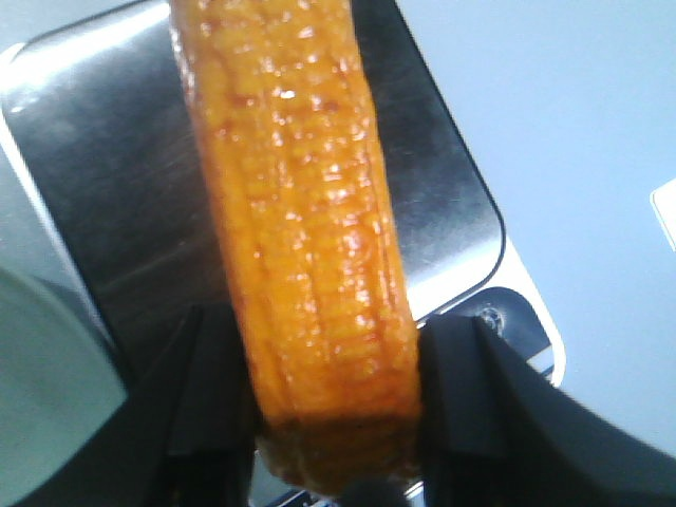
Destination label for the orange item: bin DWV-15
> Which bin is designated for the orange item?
Bin DWV-15
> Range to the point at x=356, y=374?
Around 9.2 cm
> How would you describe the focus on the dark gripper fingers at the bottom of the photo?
Blurred and out of focus.
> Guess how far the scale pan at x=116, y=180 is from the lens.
Around 16.2 cm
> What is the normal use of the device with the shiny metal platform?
It is normally used for weighing items.
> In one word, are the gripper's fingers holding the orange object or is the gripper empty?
Holding
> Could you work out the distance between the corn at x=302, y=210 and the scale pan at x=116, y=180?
Around 9.6 cm
